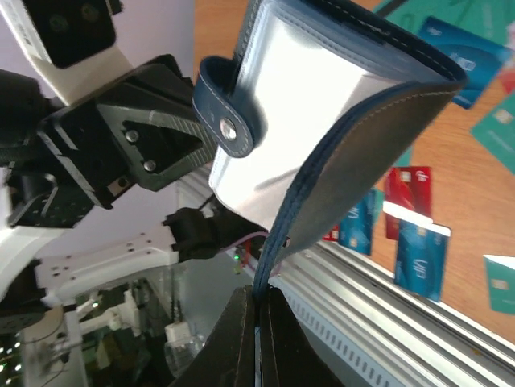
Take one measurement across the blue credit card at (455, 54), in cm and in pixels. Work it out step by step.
True span ≈ 8.3 cm
Opposite edges: (421, 28), (490, 82)
Apparent span = √((490 - 421)² + (82 - 28)²) = 88 px
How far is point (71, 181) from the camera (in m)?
0.269
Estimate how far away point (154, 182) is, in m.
0.197
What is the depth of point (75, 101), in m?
0.189
